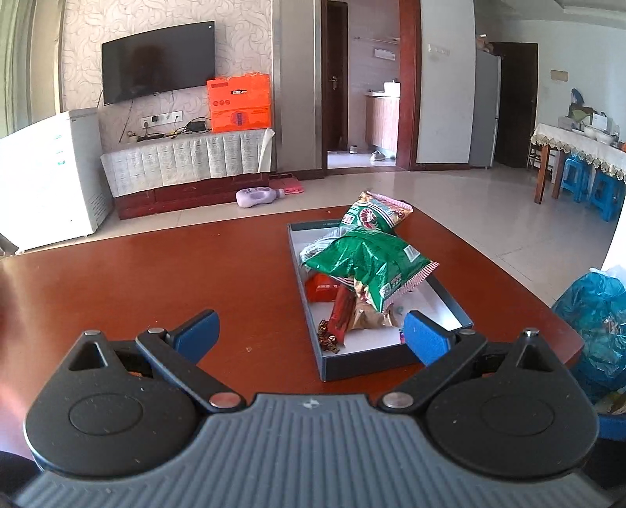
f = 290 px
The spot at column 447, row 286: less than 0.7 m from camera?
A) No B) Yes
B)
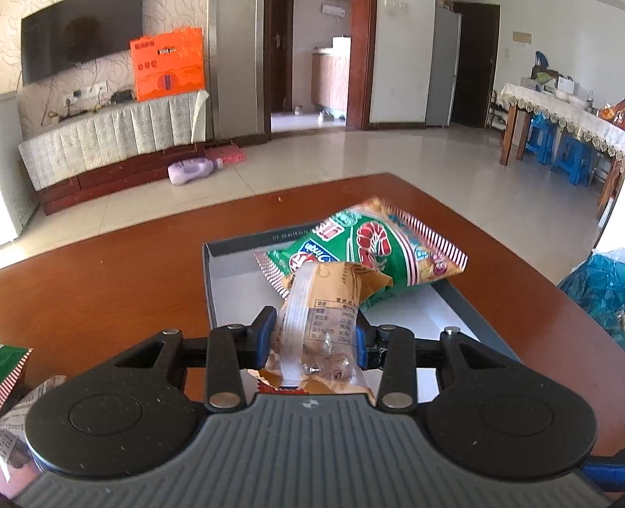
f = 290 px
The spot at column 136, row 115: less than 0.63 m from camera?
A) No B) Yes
A)
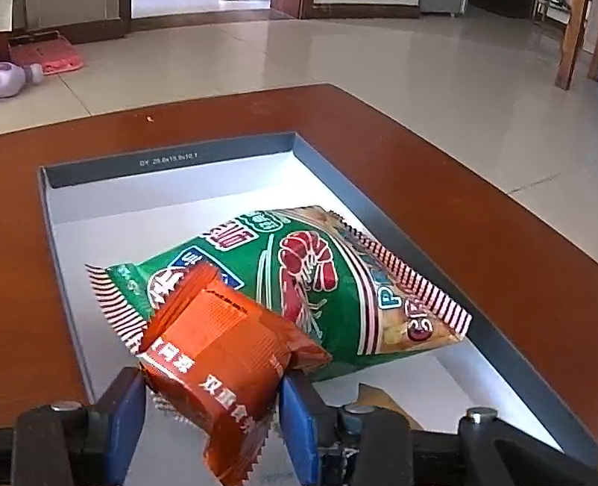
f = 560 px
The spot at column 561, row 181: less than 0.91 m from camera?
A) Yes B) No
B)
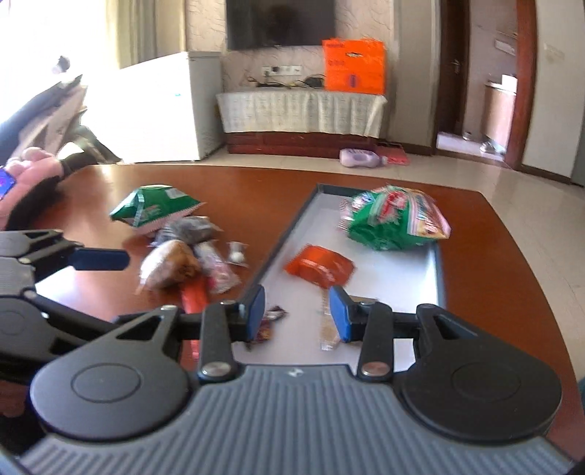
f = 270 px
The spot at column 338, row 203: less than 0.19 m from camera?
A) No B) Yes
A)
